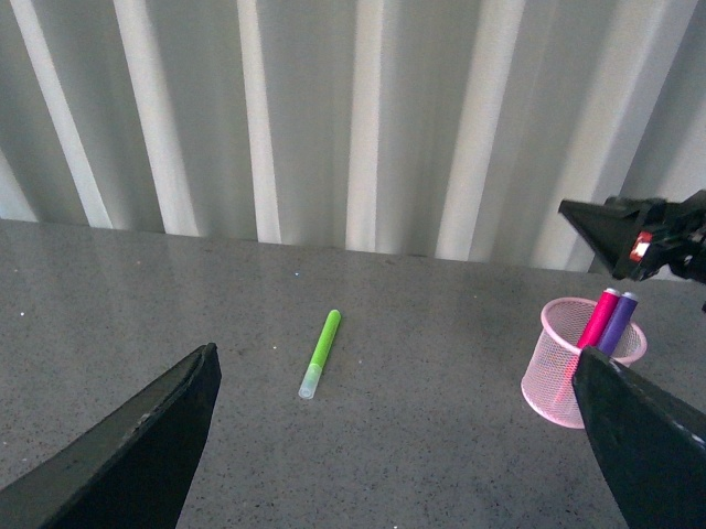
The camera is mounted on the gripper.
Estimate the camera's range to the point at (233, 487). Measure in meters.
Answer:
0.358 metres.
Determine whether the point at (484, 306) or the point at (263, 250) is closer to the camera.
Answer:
The point at (484, 306).
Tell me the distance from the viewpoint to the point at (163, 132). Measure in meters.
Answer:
0.619 metres.
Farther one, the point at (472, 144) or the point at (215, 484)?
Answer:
The point at (472, 144).
